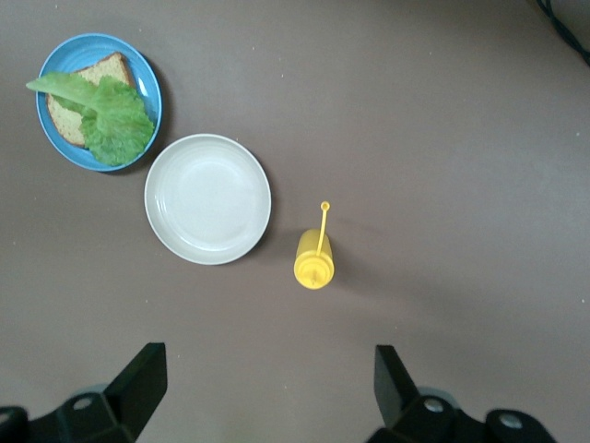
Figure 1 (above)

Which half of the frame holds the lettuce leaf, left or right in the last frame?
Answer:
left
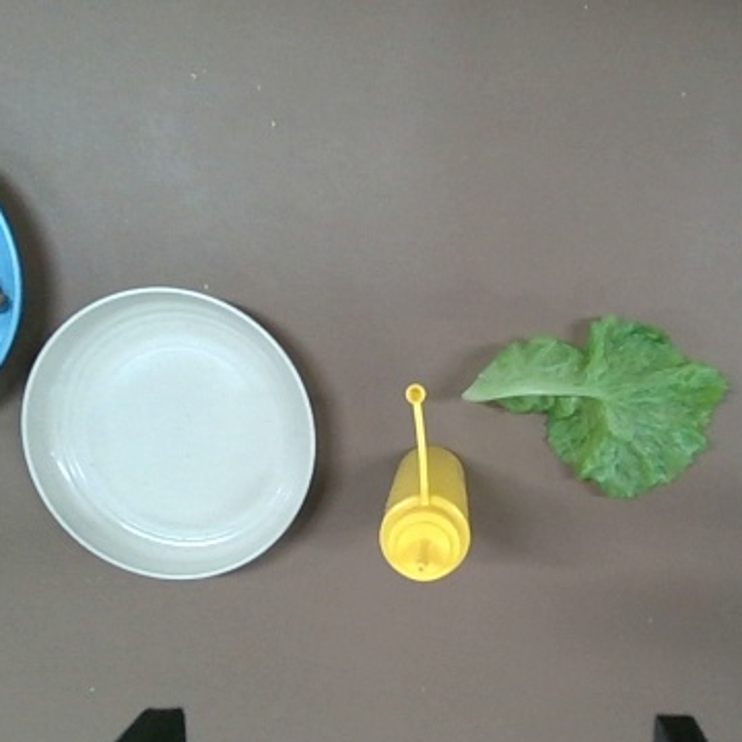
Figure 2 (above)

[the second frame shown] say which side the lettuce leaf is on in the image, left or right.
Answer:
right
